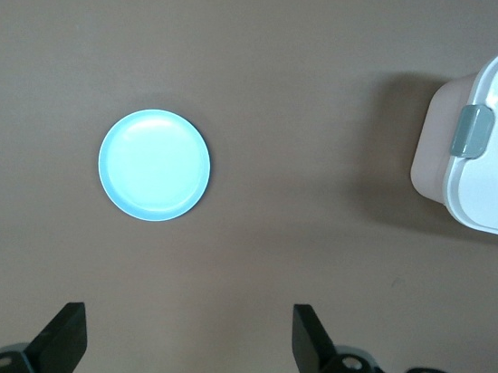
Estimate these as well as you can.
| the blue plate breadth | 18.8 centimetres. |
| nearest to cam (the blue plate|the grey clip) | The grey clip. |
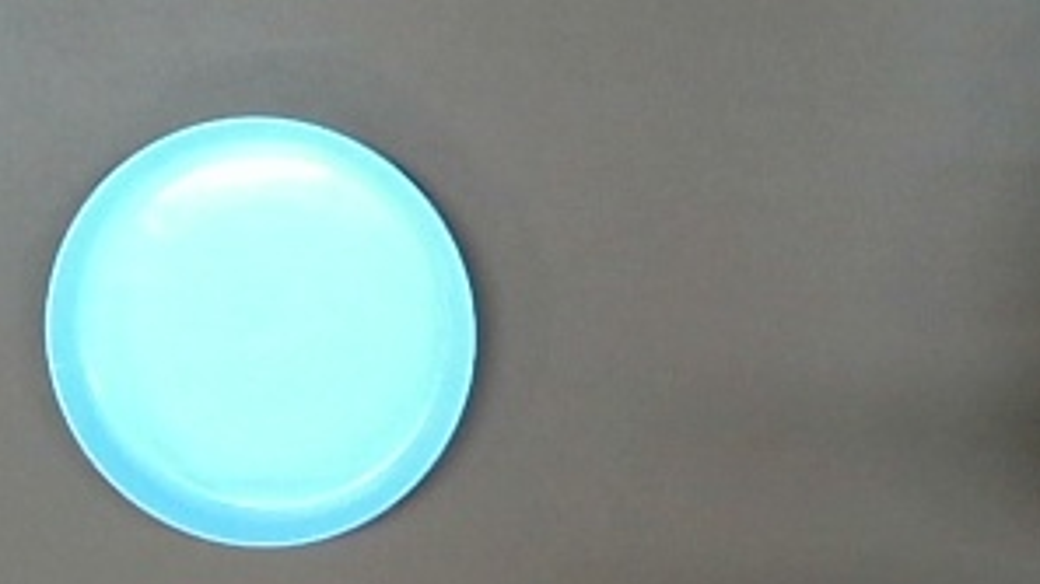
| the empty blue plate breadth | 18.8 centimetres. |
